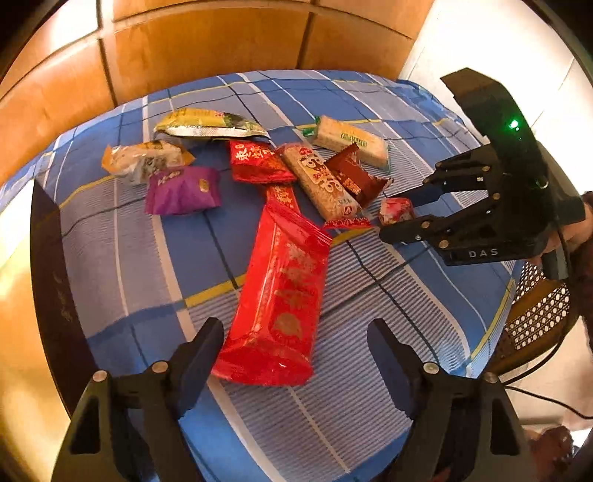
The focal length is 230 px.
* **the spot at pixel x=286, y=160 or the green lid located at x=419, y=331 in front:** no green lid in this image
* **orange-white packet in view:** YES
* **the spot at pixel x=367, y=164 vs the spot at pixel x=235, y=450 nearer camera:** the spot at pixel x=235, y=450
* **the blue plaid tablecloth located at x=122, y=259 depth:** 13.4 cm
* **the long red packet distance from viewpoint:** 11.4 cm
